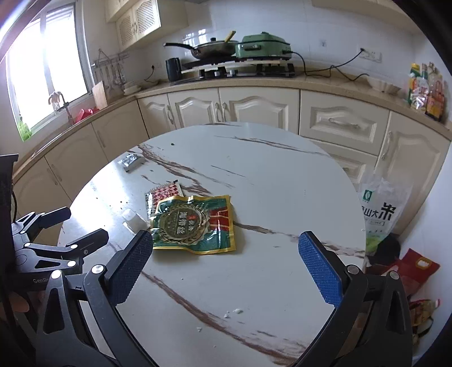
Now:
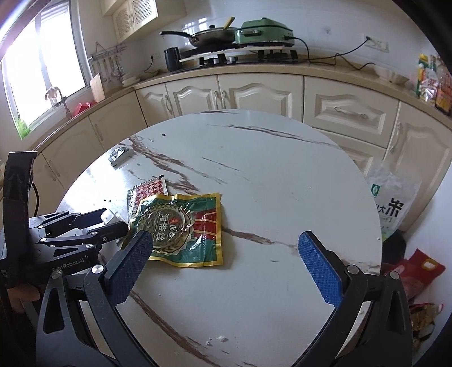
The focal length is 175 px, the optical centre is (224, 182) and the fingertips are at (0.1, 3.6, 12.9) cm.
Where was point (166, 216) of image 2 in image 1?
[184, 214]
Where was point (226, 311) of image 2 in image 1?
[241, 288]
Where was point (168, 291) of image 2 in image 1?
[190, 275]
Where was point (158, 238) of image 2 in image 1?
[179, 231]
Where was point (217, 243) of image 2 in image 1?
[230, 233]
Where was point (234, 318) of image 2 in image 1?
[248, 294]
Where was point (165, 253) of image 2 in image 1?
[185, 244]
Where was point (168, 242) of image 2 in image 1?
[188, 234]
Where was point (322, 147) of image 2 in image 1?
[316, 156]
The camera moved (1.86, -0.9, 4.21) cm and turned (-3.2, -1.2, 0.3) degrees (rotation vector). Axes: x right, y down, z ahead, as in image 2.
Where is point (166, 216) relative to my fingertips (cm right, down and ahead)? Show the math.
Same point in image 1: (184, 214)
Lens distortion: too large to triangulate
Estimated depth ~ 19.4 cm
Right of the camera ~ -6.8 cm
Down from the camera ~ 4.0 cm
From the fingertips = (right, down, depth) - fingertips = (-6.8, 4.0, 19.4) - (0.1, 3.6, 12.9) = (-6.9, 0.4, 6.5) cm
If I closed now, would that point be between the fingertips? no
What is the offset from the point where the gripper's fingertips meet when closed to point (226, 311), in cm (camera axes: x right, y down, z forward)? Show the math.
Same point in image 1: (241, 288)
Lens distortion: too large to triangulate
Estimated depth ~ 11.6 cm
Right of the camera ~ 0.2 cm
Down from the camera ~ 10.7 cm
From the fingertips = (right, down, depth) - fingertips = (0.2, 10.7, 11.6) - (0.1, 3.6, 12.9) = (0.1, 7.1, -1.3) cm
If I closed now, would that point be between the fingertips? no
